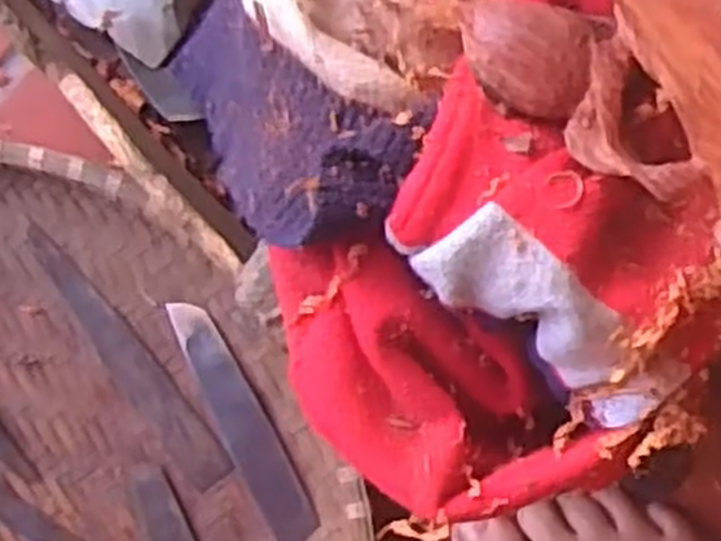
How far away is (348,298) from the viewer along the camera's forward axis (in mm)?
274

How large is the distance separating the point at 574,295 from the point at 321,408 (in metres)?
0.078

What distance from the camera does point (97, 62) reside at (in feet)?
1.254

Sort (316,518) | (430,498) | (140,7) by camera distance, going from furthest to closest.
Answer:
1. (316,518)
2. (140,7)
3. (430,498)

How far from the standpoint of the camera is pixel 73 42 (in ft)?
1.250

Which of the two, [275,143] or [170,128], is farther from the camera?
[170,128]

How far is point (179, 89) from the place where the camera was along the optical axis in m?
0.353

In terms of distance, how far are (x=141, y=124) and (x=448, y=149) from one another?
161mm

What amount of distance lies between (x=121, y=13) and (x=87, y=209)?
9.2 cm

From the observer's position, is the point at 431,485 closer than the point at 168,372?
Yes

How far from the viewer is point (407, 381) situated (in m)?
0.278

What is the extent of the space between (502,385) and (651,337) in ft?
0.175

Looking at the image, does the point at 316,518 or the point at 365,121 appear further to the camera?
the point at 316,518

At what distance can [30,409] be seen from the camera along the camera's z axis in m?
0.439

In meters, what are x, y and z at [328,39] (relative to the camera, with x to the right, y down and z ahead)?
(-0.008, -0.061, 0.267)

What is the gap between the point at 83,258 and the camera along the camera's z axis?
1.424ft

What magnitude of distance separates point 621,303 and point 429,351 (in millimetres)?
56

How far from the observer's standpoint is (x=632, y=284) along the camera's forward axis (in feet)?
0.849

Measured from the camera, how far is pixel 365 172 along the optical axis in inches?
10.10

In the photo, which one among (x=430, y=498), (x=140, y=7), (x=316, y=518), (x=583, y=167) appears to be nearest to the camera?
(x=583, y=167)

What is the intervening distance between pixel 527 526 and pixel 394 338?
0.564ft

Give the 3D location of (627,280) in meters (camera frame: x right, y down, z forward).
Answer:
(0.071, 0.003, 0.259)

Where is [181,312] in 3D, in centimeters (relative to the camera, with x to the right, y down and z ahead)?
(-7.5, 1.8, 42.7)
